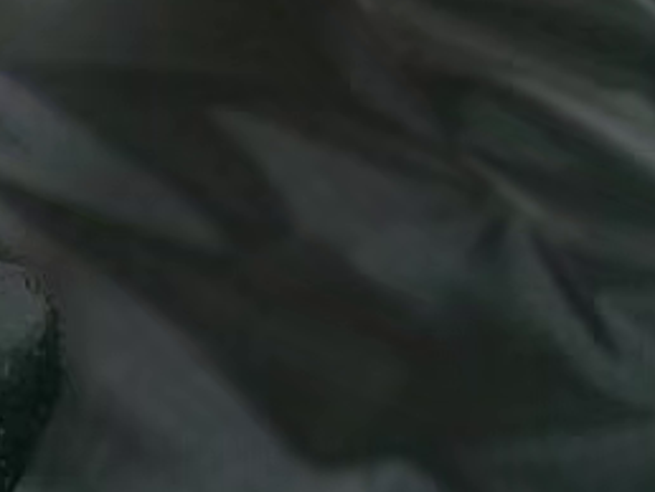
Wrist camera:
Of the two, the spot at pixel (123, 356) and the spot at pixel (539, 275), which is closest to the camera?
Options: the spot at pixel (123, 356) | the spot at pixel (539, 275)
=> the spot at pixel (123, 356)
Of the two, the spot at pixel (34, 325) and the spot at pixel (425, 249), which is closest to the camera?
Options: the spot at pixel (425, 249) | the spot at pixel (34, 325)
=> the spot at pixel (34, 325)
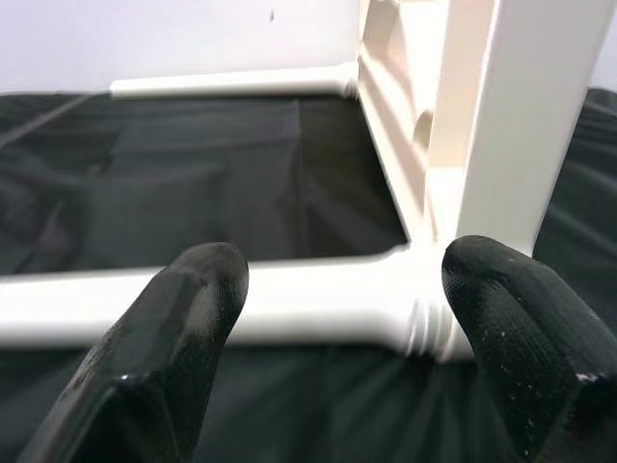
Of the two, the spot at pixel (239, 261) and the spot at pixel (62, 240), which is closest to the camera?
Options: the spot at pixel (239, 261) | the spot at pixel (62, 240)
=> the spot at pixel (239, 261)
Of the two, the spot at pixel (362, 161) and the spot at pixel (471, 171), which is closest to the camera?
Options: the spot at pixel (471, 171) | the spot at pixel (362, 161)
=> the spot at pixel (471, 171)
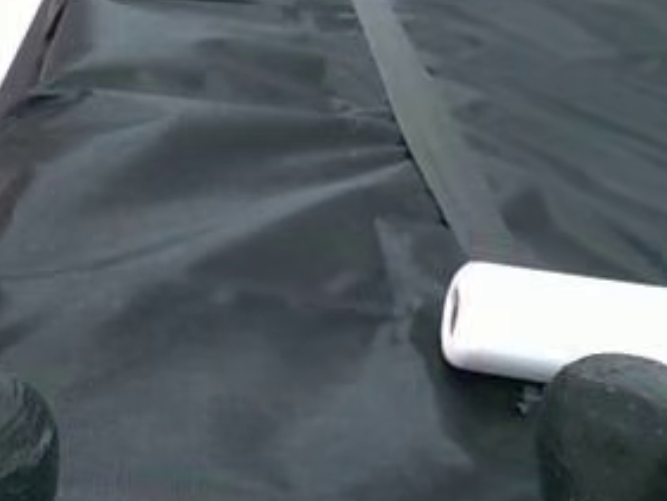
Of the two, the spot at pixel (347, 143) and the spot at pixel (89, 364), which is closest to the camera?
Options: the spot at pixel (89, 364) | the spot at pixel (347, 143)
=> the spot at pixel (89, 364)
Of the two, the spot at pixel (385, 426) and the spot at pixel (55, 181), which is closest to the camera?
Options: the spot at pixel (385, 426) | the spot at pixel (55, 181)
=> the spot at pixel (385, 426)
